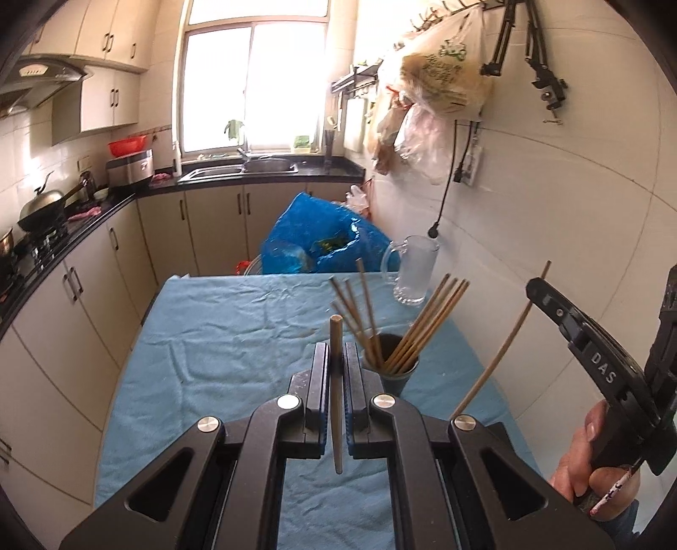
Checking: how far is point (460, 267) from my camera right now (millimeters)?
Depth: 692 mm.
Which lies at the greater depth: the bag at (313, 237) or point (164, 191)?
Point (164, 191), by depth.
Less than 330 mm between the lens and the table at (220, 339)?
No
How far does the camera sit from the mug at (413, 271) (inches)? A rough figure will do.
The camera is 22 in from the mug at (413, 271).
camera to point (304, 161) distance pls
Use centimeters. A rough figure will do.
Around 180 cm.
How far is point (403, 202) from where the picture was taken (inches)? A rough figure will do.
Its depth is about 40 in.
